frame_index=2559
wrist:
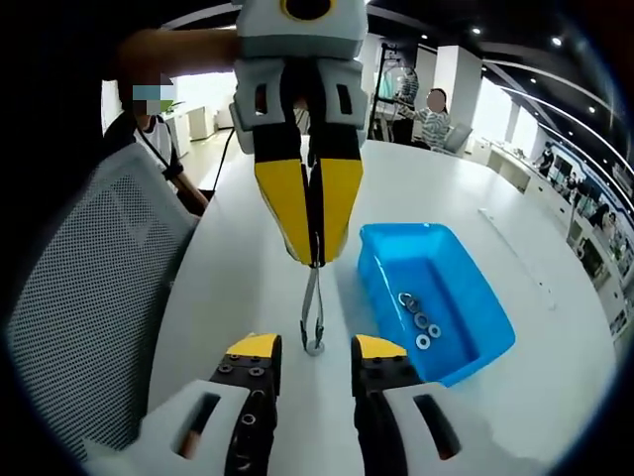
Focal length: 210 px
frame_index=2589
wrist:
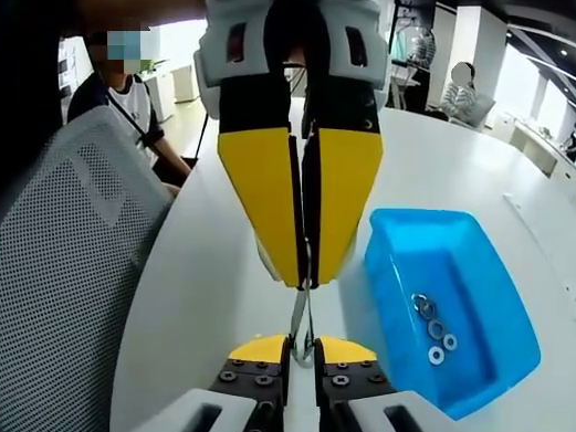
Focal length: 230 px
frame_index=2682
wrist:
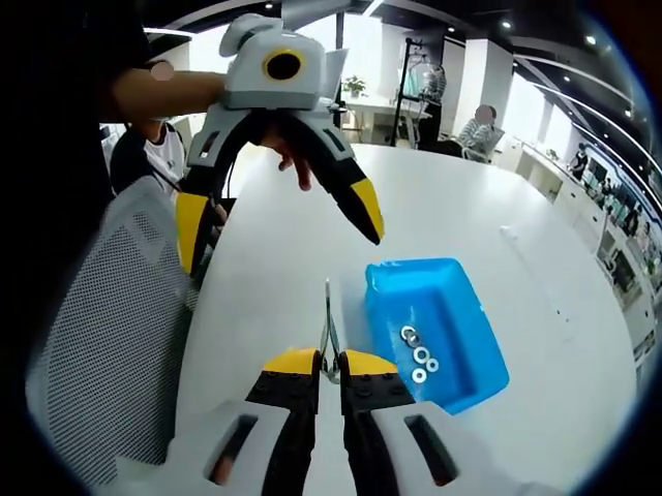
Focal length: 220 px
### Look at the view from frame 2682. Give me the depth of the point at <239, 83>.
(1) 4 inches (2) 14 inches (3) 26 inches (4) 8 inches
1

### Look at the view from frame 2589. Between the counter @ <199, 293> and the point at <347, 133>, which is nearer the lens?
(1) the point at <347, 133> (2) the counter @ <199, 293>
1

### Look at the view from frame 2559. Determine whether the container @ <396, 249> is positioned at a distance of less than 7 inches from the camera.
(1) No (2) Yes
1

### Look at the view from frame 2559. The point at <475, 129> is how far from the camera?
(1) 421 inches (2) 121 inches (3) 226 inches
2

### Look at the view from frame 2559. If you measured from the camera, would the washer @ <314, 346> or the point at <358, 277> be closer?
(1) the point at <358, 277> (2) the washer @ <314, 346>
2

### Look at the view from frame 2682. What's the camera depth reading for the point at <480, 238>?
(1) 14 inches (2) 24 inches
1

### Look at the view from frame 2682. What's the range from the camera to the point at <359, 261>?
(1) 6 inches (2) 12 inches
2

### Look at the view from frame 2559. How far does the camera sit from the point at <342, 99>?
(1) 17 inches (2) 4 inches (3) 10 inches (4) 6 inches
2

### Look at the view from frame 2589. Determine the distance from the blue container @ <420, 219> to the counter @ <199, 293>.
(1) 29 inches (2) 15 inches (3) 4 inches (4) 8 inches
4

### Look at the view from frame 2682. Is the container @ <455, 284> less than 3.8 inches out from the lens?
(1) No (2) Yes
1

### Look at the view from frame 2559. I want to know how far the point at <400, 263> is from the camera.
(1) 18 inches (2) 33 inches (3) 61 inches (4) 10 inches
4

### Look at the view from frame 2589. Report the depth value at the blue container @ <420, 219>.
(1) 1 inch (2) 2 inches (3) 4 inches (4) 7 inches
4

